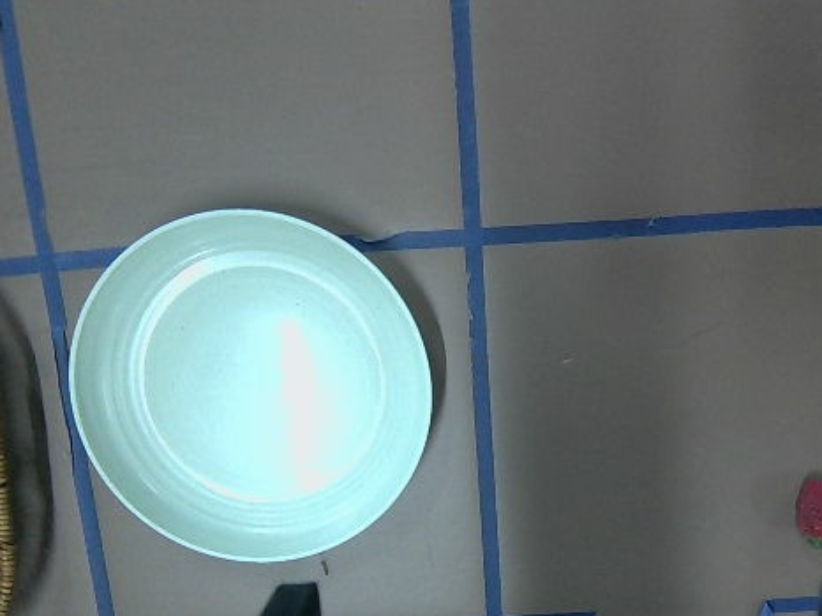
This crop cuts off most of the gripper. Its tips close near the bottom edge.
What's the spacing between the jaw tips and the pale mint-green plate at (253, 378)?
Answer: 0.353 m
